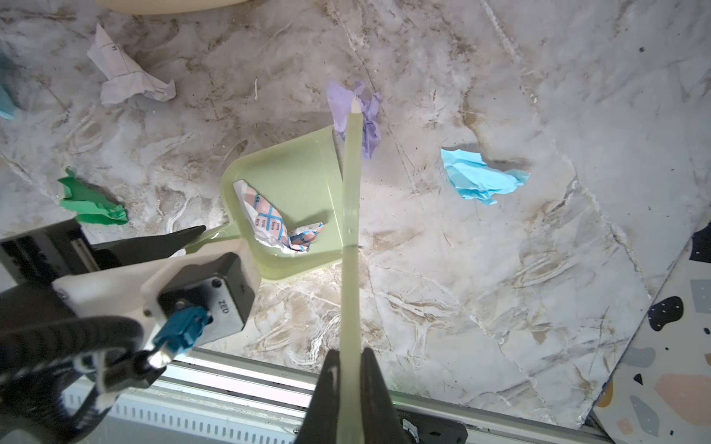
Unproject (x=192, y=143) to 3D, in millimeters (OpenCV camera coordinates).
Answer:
(-167, -76, 265)

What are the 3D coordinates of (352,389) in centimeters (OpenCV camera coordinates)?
(0.1, 4.9, 7.6)

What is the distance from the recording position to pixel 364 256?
0.290 m

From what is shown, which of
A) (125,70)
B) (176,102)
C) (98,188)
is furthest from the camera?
(98,188)

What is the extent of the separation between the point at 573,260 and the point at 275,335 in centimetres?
36.5

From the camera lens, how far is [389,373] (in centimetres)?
32.9

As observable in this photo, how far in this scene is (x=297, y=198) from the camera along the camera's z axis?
0.250 meters

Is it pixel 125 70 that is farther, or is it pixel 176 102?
pixel 176 102

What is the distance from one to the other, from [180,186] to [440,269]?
307 millimetres

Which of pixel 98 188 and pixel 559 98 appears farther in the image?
pixel 98 188

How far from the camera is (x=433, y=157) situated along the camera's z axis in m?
0.261

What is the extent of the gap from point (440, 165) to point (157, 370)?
262 millimetres

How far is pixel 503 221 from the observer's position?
0.275 meters

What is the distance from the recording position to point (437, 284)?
0.296 m

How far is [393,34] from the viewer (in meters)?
0.235

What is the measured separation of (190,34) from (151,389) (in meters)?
0.420

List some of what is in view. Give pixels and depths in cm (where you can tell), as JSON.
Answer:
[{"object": "lilac scrap", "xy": [369, 115], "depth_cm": 25.1}, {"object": "pale green brush", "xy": [351, 230]}]

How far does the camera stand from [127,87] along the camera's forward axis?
0.229 metres
